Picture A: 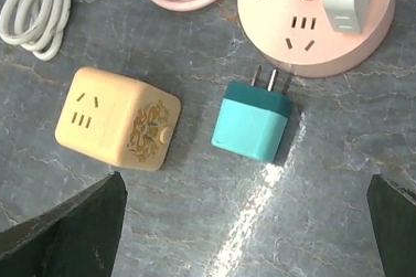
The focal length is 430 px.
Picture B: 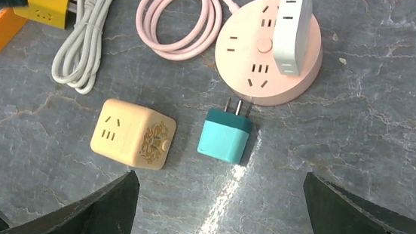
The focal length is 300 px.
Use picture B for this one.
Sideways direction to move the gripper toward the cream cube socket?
left
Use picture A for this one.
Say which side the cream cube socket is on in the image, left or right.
left
